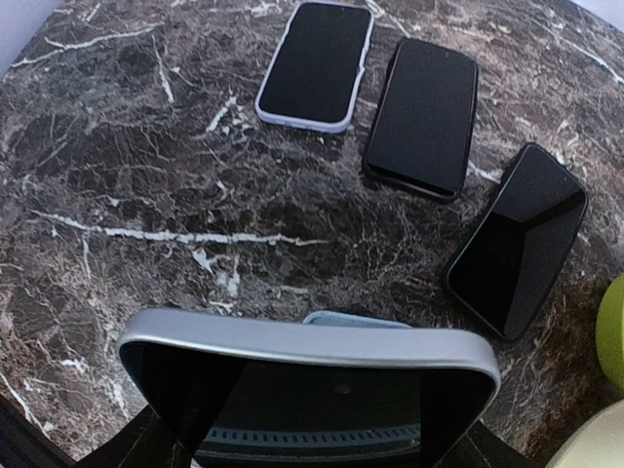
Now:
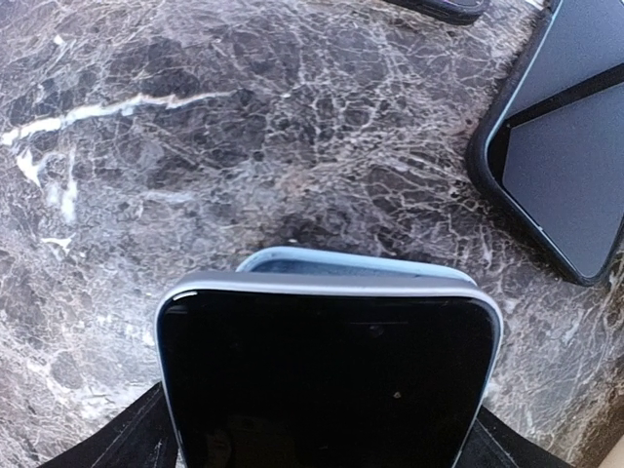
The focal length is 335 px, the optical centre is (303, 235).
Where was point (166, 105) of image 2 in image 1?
[294, 243]
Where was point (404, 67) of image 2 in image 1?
[413, 231]
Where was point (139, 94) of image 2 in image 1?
[279, 233]
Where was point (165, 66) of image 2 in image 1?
[293, 221]
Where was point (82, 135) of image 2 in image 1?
[243, 249]
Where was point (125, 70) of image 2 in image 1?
[269, 218]
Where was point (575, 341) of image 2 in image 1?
[510, 377]
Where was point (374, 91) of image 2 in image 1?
[397, 245]
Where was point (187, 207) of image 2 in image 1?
[305, 296]
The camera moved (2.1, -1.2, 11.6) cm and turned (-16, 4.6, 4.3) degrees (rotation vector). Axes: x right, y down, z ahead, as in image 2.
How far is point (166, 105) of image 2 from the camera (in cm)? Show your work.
Match in image 1: (294, 243)
Lens distortion: too large to triangulate
Estimated depth ≈ 9.9 cm
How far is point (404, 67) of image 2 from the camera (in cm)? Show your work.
Match in image 1: (413, 231)
Lens distortion: too large to triangulate
Estimated depth ≈ 9.9 cm
